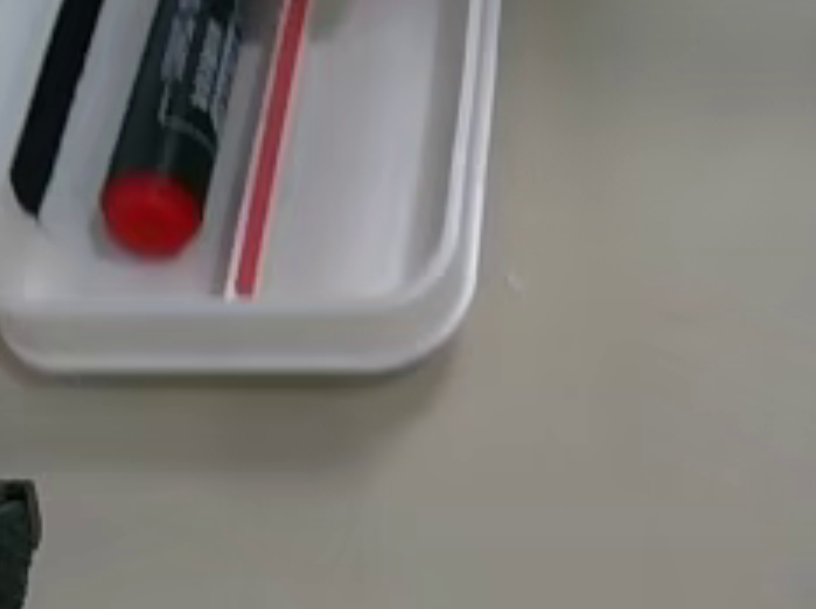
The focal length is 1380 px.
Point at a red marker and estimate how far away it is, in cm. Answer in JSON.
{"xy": [190, 26], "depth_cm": 25.6}
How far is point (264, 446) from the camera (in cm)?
22.8
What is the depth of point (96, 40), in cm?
26.4
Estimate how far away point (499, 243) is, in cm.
24.1
